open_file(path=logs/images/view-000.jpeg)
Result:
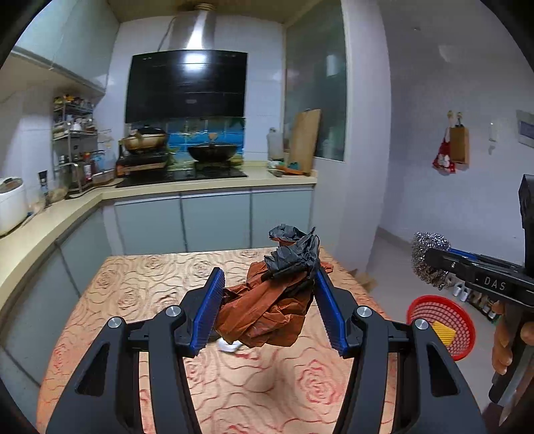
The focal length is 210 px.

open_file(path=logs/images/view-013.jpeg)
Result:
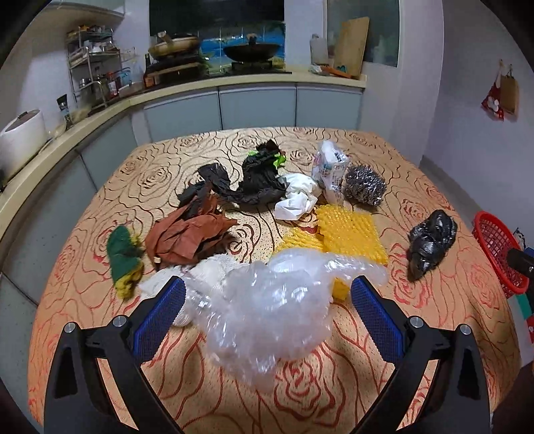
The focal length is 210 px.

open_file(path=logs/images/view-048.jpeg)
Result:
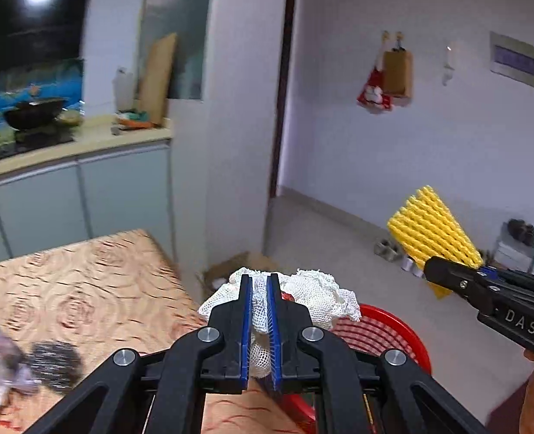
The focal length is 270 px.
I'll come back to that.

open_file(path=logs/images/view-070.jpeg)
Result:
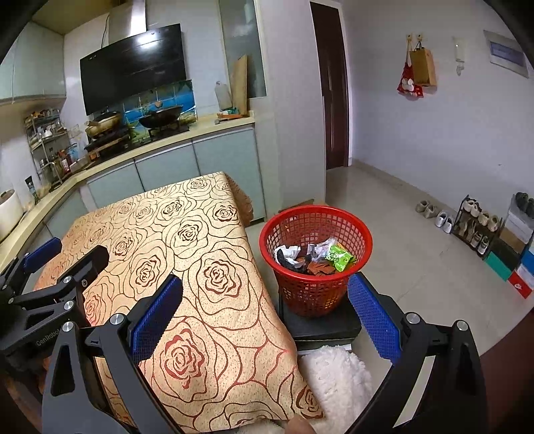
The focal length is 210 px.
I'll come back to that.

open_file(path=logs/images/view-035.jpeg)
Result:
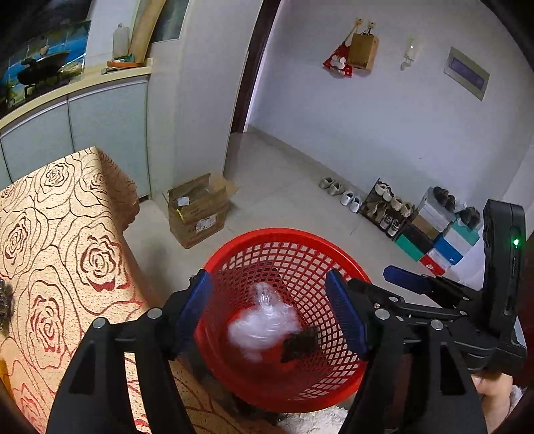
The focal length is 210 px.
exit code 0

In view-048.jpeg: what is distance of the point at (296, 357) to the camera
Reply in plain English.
Roughly 2.8 inches.
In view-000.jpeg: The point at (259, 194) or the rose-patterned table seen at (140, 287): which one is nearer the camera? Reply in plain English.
The rose-patterned table seen at (140, 287) sits closer.
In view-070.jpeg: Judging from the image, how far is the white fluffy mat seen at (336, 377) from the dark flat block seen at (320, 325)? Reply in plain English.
They're about 6.2 inches apart.
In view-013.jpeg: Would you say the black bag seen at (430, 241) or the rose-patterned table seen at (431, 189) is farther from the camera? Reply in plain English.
The rose-patterned table sits farther back.
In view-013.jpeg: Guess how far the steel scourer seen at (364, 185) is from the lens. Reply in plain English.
Close to 9.0 inches.
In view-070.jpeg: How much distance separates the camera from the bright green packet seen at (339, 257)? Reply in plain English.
Depth: 14.7 inches.
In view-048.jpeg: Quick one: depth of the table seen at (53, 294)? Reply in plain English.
The table seen at (53, 294) sits about 11.1 inches away.
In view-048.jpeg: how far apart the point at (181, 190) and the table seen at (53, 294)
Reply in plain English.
Straight line: 30.5 inches.
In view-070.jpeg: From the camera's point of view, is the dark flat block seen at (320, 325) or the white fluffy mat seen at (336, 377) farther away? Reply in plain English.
That would be the dark flat block.
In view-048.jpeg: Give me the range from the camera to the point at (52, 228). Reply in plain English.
I'd estimate 29.3 inches.
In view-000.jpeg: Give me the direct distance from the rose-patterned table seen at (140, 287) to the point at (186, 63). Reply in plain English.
~54.6 inches
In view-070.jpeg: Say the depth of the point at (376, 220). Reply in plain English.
Looks like 55.5 inches.
